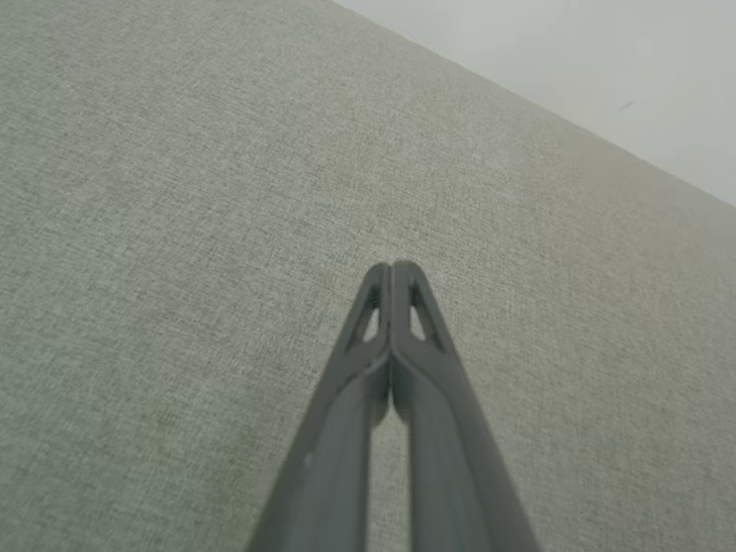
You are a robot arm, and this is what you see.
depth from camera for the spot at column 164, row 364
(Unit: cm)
Estimated at 16 centimeters.
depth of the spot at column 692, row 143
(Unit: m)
Close to 0.61 meters.
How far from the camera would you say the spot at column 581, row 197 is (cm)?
The camera is 31 centimeters from the spot at column 581, row 197.
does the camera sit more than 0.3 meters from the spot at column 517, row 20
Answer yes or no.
yes
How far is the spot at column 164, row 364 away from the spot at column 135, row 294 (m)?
approx 0.03 meters
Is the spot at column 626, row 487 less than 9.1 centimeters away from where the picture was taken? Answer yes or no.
no
